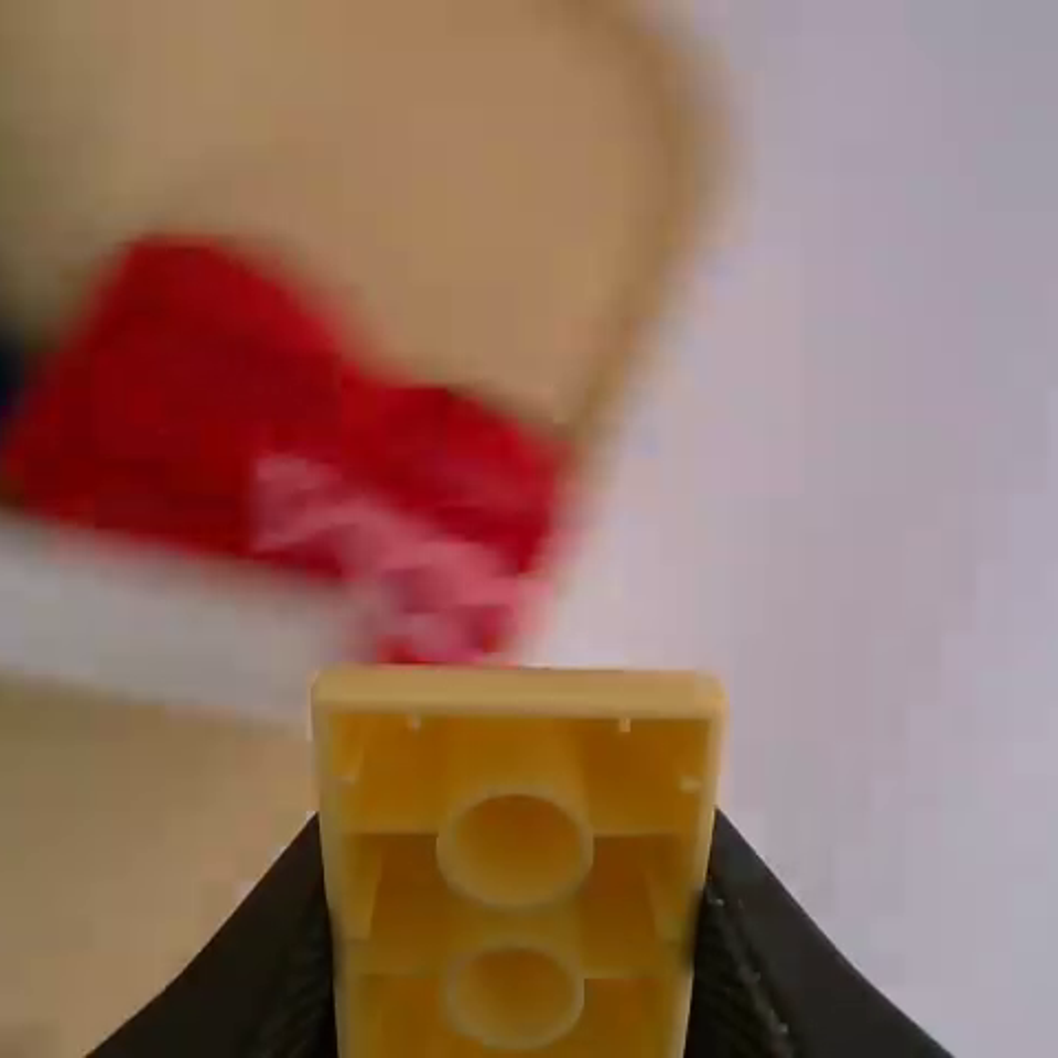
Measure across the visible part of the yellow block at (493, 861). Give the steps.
Physical span ≈ 3.4 cm
Opposite edges: (322, 861), (706, 861)
Span in the image = 706 - 322 = 384 px
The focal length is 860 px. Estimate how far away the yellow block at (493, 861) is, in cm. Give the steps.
Depth = focal length · physical span / span in the image = 860 · 3.4 / 384 = 7.6 cm
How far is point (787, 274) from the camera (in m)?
0.209
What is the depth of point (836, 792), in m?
0.225
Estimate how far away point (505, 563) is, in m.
0.162
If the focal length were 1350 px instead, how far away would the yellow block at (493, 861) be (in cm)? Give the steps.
Depth = focal length · physical span / span in the image = 1350 · 3.4 / 384 = 12.0 cm
